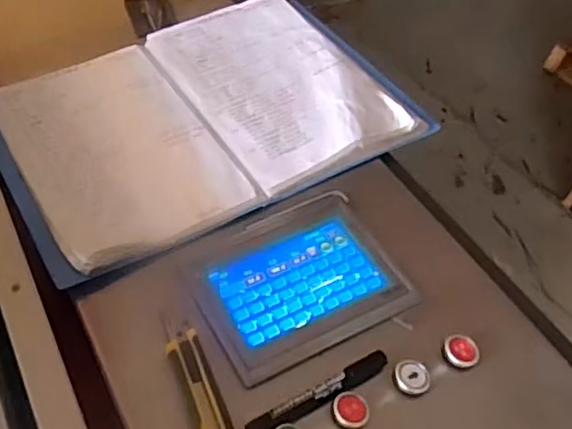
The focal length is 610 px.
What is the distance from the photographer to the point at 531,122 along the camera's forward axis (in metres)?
1.877

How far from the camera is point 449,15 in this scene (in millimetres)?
2191

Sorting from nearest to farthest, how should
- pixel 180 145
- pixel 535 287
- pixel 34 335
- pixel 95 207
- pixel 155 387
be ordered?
pixel 34 335 → pixel 155 387 → pixel 95 207 → pixel 180 145 → pixel 535 287

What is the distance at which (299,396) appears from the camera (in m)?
0.537

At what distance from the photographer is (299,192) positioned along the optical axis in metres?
0.667

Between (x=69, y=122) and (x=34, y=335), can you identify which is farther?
(x=69, y=122)

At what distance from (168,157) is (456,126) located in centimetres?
133.2

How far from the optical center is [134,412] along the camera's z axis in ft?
1.676

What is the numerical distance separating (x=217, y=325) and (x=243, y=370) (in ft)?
0.156

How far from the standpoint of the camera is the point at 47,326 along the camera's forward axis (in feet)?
1.423

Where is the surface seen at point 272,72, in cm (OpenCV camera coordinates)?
(-1.8, -18.1, 77.2)

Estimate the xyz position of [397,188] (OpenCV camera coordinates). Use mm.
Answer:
(120, -31, 705)

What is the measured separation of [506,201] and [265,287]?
1234 mm

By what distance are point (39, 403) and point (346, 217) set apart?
37.1cm

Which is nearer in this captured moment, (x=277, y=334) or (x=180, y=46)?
(x=277, y=334)

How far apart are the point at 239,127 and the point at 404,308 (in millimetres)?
270

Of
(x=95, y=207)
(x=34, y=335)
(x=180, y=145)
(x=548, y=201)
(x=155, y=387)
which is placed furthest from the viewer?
(x=548, y=201)

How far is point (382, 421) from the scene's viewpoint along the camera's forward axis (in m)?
0.544

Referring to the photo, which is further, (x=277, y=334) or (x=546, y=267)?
(x=546, y=267)

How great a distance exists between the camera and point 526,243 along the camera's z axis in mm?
1592

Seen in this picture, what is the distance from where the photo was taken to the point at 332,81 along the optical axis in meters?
0.761

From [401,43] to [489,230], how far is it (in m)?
0.860

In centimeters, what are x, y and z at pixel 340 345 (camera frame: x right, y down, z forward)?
(4.7, 11.8, 57.9)
